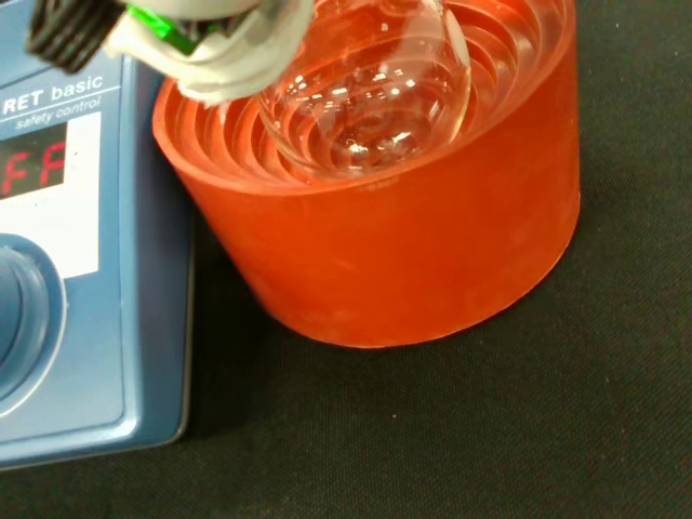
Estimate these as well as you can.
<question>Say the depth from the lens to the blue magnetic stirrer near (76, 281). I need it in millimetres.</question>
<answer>137 mm</answer>
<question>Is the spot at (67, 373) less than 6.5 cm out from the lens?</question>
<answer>No</answer>
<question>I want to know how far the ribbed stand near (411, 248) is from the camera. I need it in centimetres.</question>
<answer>12.8 cm</answer>
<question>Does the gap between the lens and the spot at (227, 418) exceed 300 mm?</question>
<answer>No</answer>
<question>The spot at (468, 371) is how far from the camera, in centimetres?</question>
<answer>14.4 cm</answer>
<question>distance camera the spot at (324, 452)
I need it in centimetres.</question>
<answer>14.1 cm</answer>
